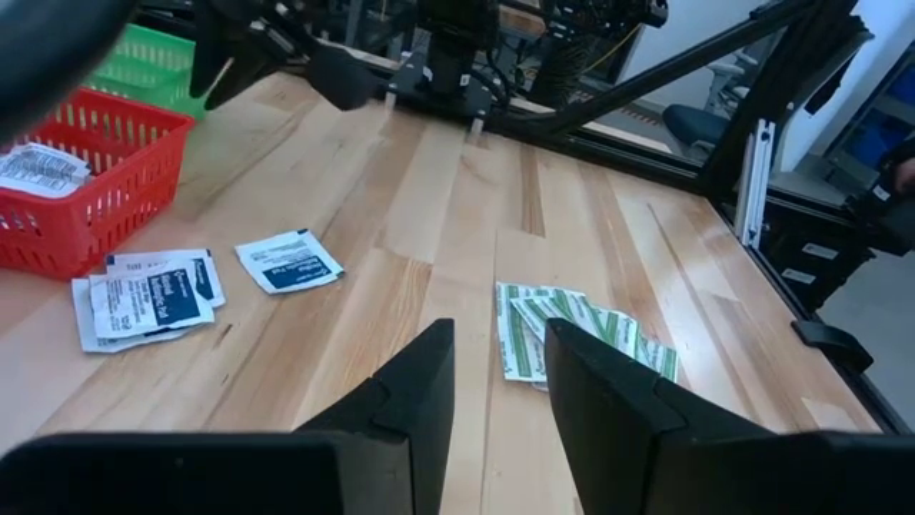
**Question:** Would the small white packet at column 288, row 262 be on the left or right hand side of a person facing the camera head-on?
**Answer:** right

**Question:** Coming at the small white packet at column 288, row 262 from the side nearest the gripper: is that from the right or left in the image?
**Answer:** right

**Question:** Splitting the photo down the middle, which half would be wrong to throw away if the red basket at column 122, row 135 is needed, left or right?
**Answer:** left

